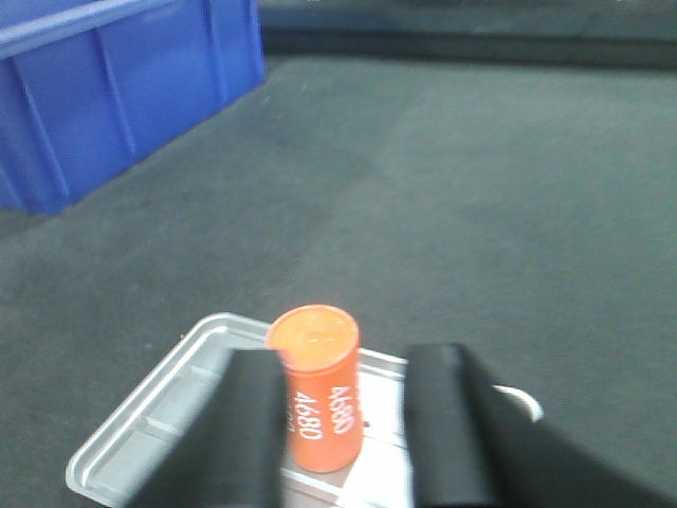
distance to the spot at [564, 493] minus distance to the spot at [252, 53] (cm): -73
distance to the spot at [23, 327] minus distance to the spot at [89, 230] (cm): -11
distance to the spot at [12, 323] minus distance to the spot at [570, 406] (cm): 10
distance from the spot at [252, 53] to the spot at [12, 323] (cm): 53
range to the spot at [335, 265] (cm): 43
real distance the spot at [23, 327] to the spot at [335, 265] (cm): 24
